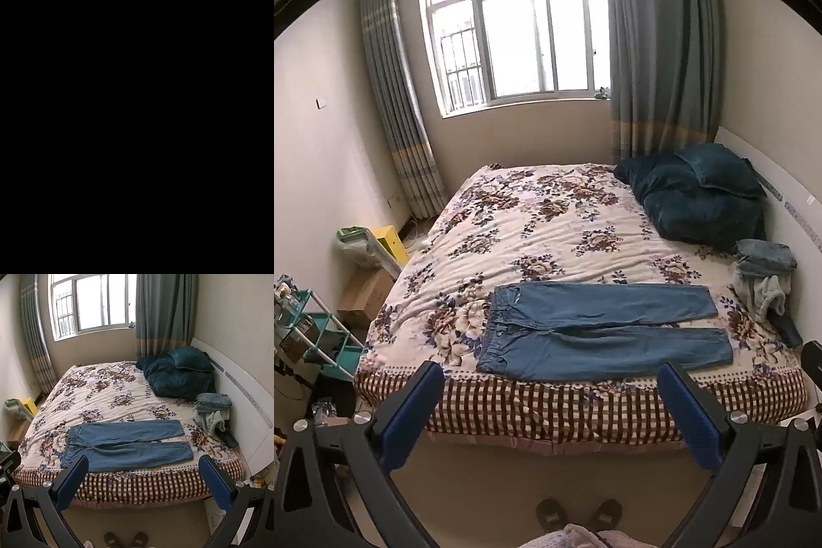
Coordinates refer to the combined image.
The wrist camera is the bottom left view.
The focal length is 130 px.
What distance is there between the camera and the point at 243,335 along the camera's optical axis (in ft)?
2.369

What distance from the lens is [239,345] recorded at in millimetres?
800

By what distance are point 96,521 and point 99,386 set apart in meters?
1.365

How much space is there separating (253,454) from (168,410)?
81.5 centimetres

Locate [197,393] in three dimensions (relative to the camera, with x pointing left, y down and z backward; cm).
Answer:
(-56.3, -17.1, -115.2)

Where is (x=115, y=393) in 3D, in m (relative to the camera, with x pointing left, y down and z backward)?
(0.211, -0.173, -1.310)

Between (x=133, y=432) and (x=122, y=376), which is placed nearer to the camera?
(x=133, y=432)

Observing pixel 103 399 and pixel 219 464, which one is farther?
pixel 103 399

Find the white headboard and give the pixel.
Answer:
(258, 409)

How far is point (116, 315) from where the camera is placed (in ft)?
5.625

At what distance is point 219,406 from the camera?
0.926 meters

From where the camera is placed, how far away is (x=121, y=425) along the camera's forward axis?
100.7 centimetres

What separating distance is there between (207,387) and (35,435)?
1.694m

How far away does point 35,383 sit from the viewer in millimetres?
2008

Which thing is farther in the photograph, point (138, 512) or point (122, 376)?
point (122, 376)

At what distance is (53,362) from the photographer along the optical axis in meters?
2.020

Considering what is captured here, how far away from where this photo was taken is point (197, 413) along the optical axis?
98.7 cm

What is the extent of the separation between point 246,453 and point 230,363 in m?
0.814
